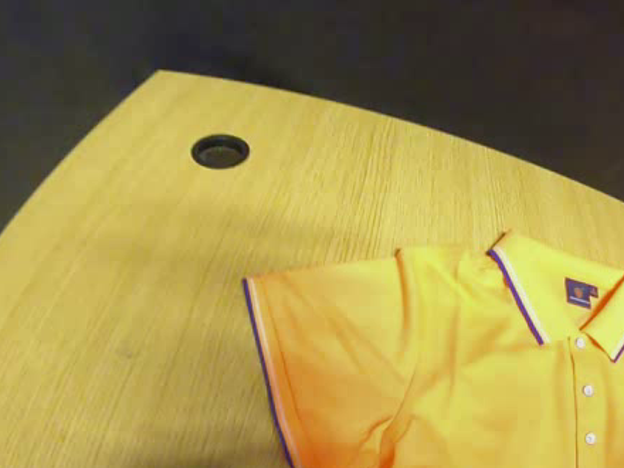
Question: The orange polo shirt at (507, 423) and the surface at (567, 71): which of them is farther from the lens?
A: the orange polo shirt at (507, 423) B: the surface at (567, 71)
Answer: B

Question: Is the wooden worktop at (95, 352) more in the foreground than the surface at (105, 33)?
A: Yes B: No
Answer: A

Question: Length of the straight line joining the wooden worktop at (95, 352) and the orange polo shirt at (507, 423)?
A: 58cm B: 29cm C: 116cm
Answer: B

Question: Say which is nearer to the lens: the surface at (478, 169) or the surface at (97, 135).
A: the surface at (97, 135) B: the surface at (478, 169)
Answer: A

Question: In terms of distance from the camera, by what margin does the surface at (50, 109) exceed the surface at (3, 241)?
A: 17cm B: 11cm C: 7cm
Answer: A

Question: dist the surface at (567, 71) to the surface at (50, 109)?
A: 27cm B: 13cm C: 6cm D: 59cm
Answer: D

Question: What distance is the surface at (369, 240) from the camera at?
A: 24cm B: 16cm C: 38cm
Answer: C

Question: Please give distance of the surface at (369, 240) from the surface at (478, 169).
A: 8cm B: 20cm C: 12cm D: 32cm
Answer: B

